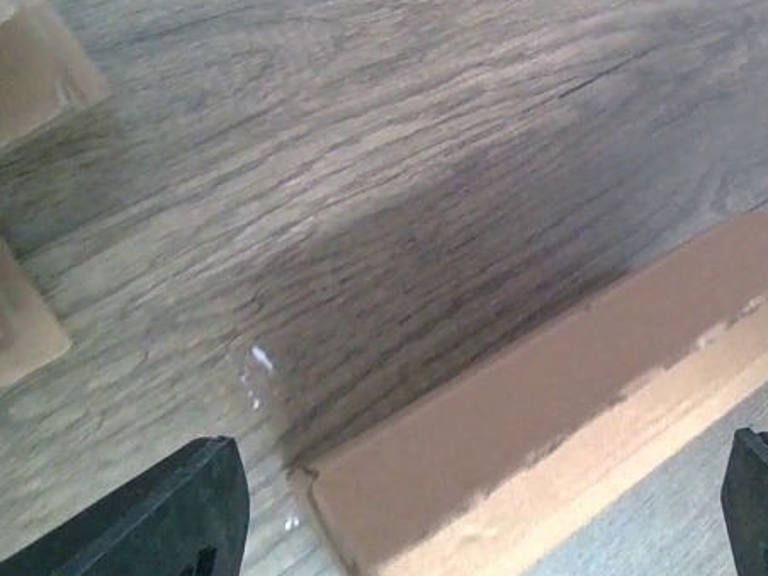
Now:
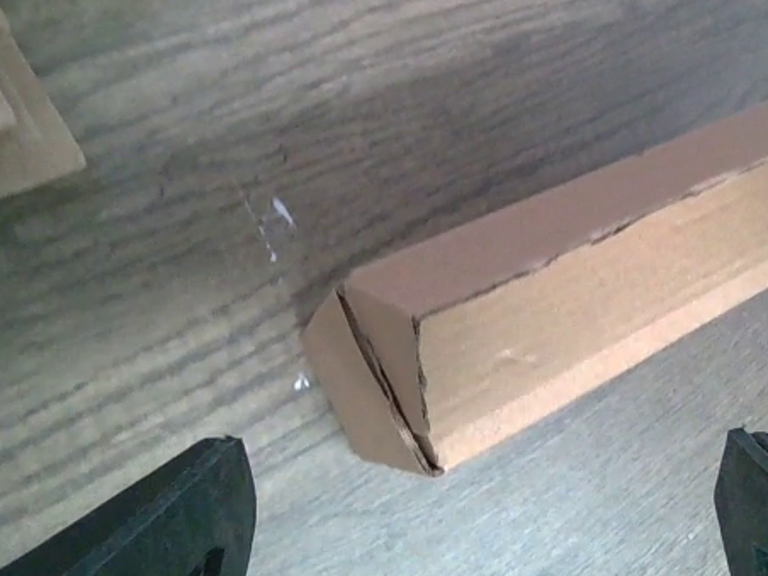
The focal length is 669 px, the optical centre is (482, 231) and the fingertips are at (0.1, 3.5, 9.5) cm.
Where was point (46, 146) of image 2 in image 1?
[33, 339]
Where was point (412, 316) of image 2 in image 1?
[366, 565]
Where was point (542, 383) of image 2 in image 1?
[503, 553]
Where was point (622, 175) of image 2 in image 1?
[566, 346]
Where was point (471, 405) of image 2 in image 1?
out of view
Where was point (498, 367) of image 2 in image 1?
[462, 545]
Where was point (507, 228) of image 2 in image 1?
[459, 422]
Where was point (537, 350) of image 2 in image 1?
[497, 523]
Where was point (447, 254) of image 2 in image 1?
[403, 459]
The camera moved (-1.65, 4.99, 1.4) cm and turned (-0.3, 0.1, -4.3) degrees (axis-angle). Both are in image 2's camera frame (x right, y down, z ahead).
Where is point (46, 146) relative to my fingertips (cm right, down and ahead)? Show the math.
Match in image 1: (33, 339)
Lens distortion: small
Without the rotation = (33, 339) rotated by (0.3, -0.1, 4.3) degrees = (25, 302)
Disparity in y = 302 − 146 = 156 px
Pixels from centre = 302 − 231 = 71 px
Depth = (focal length × move down − pixels from centre × move ahead) / disparity = (669 × 4.99 − 71 × 1.4) / 156 = (3338.31 − 99.4) / 156 = 3238.91 / 156 = 20.8 cm
Right of the camera ≈ -13.8 cm
Down from the camera ≈ -2.7 cm
Offset = (right, down, depth) − fingertips = (-13.8, -2.7, 20.8) − (0.1, 3.5, 9.5) = (-13.9, -6.2, 11.3) cm
Between the fingers? no
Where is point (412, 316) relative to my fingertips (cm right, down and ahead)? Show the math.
Match in image 1: (366, 565)
Lens distortion: small
Without the rotation = (366, 565) rotated by (0.3, -0.1, 4.3) degrees = (341, 551)
Disparity in y = 551 − 316 = 235 px
Pixels from centre = 551 − 231 = 320 px
Depth = (focal length × move down − pixels from centre × move ahead) / disparity = (669 × 4.99 − 320 × 1.4) / 235 = (3338.31 − 448) / 235 = 2890.31 / 235 = 12.3 cm
Right of the camera = (x − centre x) × depth / focal length = (412 − 482) × 12.3 / 669 = -1.3 cm
Down from the camera = (y − centre y) × depth / focal length = (316 − 231) × 12.3 / 669 = 1.6 cm
Offset = (right, down, depth) − fingertips = (-1.3, 1.6, 12.3) − (0.1, 3.5, 9.5) = (-1.4, -1.9, 2.8) cm
Between the fingers? no
